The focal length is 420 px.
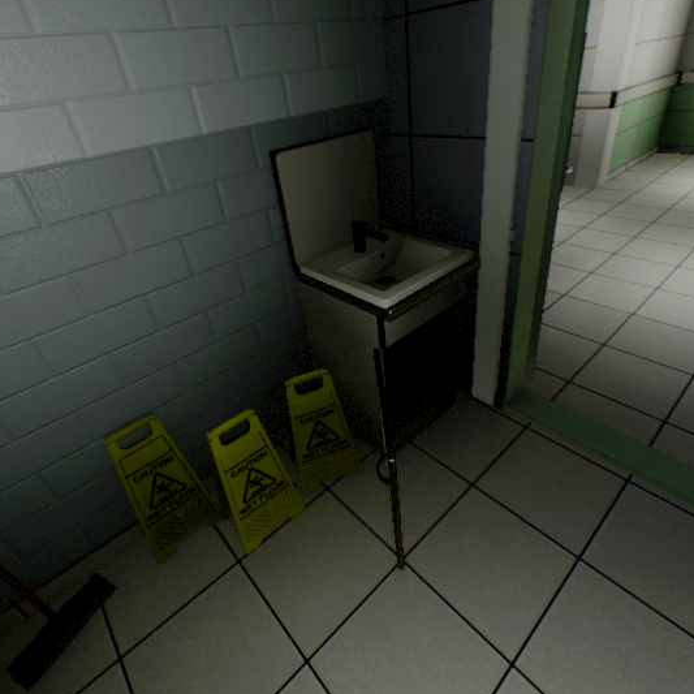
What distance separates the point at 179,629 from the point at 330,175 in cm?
200

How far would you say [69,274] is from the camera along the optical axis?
1428mm

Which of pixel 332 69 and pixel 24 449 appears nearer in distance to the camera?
pixel 24 449

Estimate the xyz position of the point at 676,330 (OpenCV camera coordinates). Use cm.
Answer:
(226, -12, 281)

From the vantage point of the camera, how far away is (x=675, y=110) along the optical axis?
6.15m

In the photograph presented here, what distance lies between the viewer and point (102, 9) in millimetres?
1209

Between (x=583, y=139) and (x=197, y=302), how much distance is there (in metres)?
5.71

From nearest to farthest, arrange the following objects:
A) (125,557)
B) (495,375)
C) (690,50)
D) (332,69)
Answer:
1. (332,69)
2. (125,557)
3. (495,375)
4. (690,50)

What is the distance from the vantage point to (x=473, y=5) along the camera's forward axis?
1.52 metres

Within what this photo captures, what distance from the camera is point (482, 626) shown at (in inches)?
61.7

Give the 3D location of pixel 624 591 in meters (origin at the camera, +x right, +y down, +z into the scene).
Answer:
(1.04, 0.91, 1.60)

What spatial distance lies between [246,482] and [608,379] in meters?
2.16

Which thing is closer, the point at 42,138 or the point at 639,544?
the point at 42,138

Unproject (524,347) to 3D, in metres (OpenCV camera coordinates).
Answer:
(0.98, -0.01, 2.28)

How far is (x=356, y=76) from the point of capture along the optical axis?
6.07ft

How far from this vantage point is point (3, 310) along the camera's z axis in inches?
53.1

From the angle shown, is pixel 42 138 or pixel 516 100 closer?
pixel 42 138

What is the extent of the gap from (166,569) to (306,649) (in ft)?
2.38

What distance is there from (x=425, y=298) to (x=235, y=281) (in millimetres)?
839

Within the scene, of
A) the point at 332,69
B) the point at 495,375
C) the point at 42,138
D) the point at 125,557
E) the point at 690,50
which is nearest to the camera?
the point at 42,138

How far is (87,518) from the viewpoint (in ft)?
6.00

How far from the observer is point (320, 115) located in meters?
1.81

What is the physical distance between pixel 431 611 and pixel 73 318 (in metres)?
1.70
